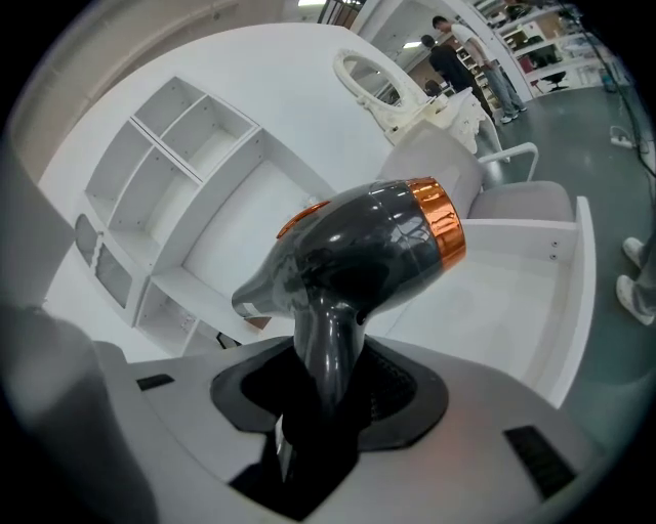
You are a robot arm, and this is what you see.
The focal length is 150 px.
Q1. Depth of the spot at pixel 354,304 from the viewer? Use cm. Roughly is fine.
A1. 9 centimeters from the camera.

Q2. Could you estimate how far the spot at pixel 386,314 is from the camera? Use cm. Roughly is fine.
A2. 32 centimeters, roughly.

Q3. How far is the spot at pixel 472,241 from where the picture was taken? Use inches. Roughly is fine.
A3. Looks like 10 inches.

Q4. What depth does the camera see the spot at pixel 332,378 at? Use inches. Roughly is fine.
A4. Estimated at 3 inches.

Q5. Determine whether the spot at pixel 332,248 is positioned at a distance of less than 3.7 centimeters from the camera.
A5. No

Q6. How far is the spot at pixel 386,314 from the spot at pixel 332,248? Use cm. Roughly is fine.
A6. It's about 30 centimeters.

